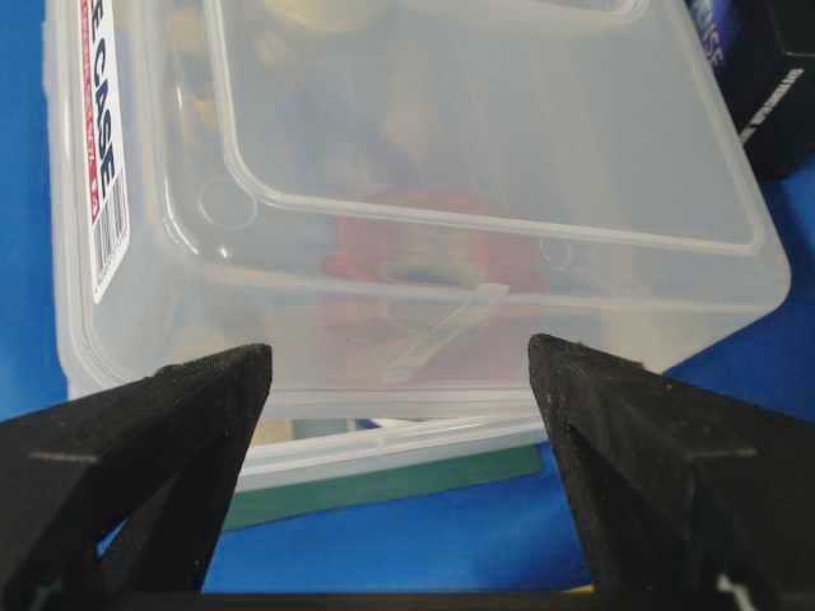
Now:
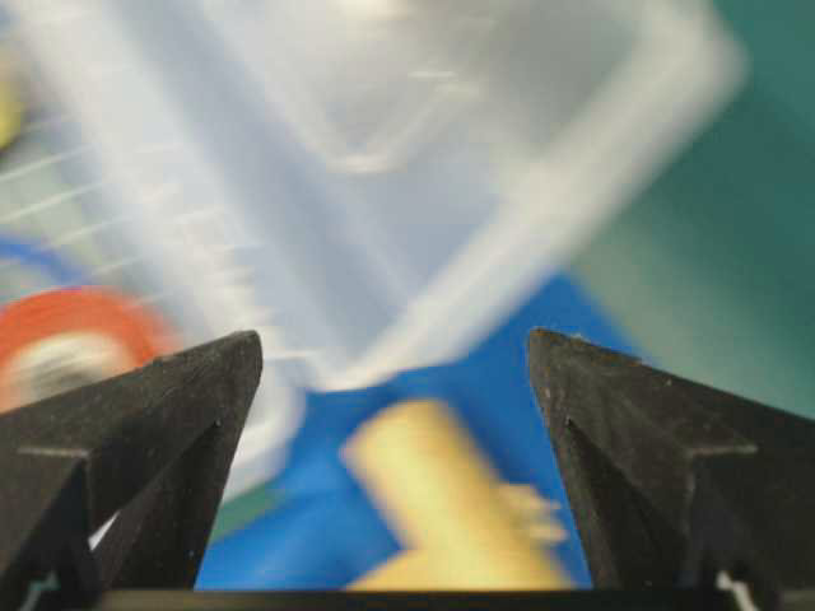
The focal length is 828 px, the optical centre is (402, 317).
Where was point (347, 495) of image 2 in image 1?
hidden
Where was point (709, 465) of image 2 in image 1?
on the gripper
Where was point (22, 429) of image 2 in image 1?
on the gripper
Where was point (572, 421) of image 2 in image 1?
on the gripper
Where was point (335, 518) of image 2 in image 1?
hidden
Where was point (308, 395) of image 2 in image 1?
hidden
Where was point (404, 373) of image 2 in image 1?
hidden
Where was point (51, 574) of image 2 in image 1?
on the gripper
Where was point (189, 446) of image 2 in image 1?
on the gripper
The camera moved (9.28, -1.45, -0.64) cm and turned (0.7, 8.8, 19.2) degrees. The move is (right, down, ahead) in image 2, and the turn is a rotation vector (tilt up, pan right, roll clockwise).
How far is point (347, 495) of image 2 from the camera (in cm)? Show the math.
Match in image 1: hidden, so can't triangulate
Depth ≈ 35.5 cm
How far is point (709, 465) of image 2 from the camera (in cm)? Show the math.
Match in image 1: it moves with the camera, so can't triangulate
Depth ≈ 8.6 cm
